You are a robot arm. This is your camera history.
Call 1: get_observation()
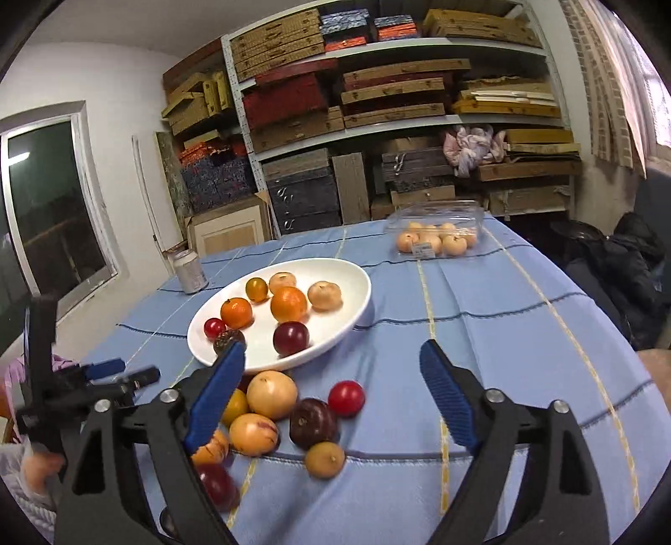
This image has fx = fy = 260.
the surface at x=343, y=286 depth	14.6 in
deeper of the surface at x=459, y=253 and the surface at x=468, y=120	The surface at x=468, y=120
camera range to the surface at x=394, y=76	40.6 in
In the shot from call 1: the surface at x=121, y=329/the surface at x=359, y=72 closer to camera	The surface at x=121, y=329
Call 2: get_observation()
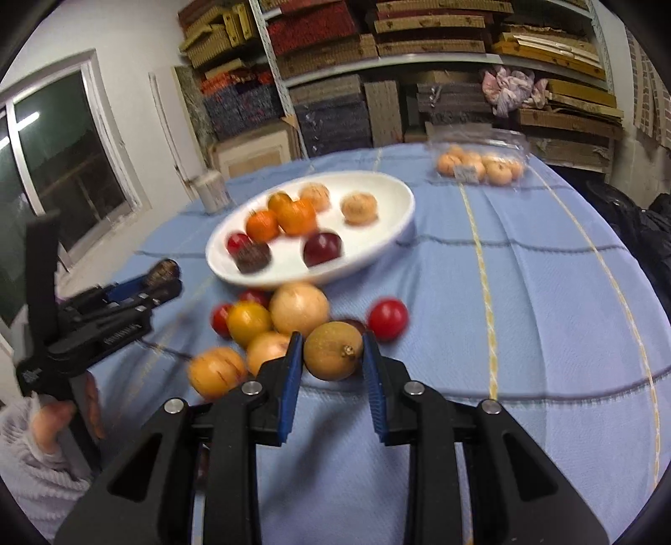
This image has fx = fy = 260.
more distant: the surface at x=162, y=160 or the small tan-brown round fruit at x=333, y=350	The surface at x=162, y=160
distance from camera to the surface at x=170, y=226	20.6 in
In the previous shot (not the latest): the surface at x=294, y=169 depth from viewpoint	53.2 in
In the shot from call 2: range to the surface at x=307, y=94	45.0 in
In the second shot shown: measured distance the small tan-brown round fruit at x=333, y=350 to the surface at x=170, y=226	22.8 in
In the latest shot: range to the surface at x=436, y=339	6.7 in
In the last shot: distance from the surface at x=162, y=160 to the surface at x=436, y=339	64.9 in
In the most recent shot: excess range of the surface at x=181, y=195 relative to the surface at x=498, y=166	40.8 in
